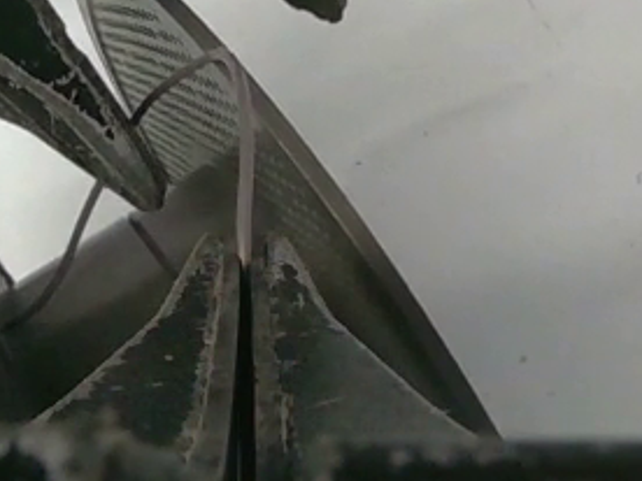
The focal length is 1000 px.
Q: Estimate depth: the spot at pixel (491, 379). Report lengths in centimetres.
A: 34
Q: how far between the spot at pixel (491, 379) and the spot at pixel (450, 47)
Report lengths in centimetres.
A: 14
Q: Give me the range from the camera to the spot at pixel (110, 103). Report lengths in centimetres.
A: 17
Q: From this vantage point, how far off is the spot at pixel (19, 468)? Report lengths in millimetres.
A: 34
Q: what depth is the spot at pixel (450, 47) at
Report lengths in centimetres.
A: 41
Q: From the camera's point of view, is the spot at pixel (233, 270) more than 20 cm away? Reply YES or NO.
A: NO
